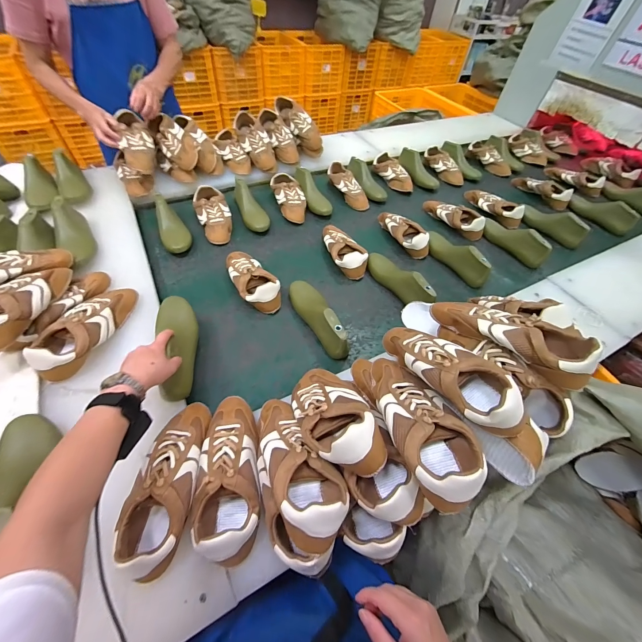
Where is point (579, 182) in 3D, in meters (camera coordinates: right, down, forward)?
(1.131, -0.607, 1.273)

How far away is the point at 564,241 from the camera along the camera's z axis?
1030 millimetres

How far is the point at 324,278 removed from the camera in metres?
0.86

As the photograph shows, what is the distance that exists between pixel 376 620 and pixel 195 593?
0.834 ft

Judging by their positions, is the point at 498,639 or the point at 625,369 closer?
the point at 498,639

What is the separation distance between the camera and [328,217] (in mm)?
1042

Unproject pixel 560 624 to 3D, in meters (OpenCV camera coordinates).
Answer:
(0.404, 0.513, 0.491)

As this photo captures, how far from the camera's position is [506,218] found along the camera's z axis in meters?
1.08

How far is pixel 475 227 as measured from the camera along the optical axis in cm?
98.1

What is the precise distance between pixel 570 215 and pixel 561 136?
3.099 feet

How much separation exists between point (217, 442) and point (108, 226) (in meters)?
0.74

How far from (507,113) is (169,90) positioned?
1.80 meters

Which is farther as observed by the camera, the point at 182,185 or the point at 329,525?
the point at 182,185

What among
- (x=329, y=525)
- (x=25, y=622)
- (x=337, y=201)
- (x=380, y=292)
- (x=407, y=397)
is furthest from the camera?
(x=337, y=201)

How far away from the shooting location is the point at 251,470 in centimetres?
46.1

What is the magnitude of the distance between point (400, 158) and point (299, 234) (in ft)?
2.17

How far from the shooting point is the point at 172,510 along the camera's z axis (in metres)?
0.41

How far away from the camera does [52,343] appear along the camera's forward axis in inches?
23.23

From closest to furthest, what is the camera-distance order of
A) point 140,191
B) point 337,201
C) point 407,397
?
1. point 407,397
2. point 140,191
3. point 337,201

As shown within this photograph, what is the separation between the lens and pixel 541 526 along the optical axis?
594 millimetres

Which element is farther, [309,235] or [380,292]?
[309,235]

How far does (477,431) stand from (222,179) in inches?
43.59

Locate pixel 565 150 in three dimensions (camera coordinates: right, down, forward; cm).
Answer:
(129.1, -90.1, 153.4)
